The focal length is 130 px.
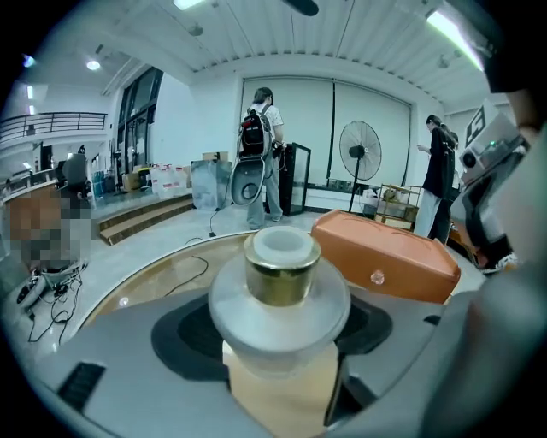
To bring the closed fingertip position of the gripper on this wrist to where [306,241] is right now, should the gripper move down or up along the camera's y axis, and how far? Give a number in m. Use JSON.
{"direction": "up", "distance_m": 0.040}

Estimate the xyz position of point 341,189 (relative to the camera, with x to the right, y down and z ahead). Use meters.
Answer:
(1.243, -0.590, 2.264)

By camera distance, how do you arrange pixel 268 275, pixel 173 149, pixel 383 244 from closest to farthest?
pixel 268 275, pixel 383 244, pixel 173 149

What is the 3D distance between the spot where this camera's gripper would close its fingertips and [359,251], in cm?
14.5

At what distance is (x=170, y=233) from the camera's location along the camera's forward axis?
1183 millimetres

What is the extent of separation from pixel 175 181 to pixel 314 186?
2650 millimetres

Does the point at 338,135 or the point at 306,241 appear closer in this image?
the point at 306,241

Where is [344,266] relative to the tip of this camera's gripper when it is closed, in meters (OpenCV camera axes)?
(0.111, 0.026, 0.091)

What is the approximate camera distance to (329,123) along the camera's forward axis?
1.933 meters

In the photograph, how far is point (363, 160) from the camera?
58.41 inches

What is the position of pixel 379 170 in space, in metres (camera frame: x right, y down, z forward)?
(2.013, -0.976, 2.040)

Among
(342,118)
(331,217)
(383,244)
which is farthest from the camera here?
(342,118)

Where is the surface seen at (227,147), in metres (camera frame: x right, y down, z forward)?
(-0.909, -1.384, 2.178)

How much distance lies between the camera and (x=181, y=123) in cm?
210.2

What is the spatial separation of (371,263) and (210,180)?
2185mm

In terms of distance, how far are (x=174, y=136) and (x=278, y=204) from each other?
2964mm

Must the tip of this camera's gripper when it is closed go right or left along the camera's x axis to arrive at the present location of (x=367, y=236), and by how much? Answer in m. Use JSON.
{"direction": "right", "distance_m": 0.157}

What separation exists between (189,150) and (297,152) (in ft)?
7.582

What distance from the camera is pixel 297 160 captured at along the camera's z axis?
1813 mm

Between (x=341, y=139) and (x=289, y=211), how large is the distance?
1.260m

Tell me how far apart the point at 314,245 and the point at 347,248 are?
15.2 centimetres

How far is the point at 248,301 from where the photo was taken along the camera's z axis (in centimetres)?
7.4

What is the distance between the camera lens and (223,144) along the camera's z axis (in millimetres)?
2167

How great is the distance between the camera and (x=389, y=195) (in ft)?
5.922

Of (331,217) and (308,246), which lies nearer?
(308,246)

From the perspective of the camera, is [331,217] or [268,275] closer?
[268,275]

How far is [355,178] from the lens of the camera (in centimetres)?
161.8
